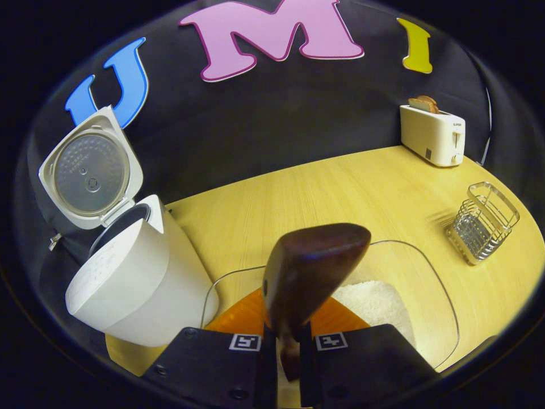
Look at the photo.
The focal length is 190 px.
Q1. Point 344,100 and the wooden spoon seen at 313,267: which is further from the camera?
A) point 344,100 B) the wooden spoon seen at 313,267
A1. A

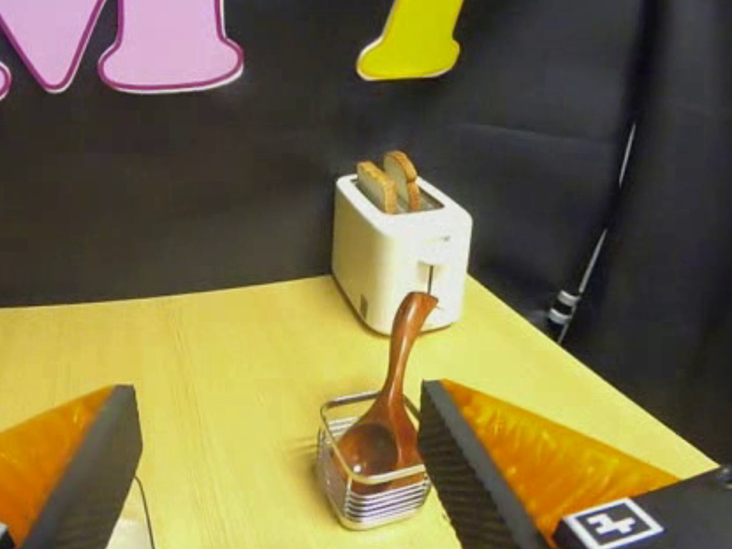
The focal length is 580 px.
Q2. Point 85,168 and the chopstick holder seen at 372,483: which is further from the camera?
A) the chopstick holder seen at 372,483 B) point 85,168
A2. B

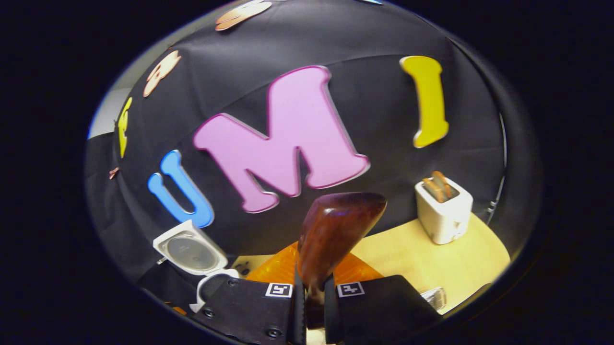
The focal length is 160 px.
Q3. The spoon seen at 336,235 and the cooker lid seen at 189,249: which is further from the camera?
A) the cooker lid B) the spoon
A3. A

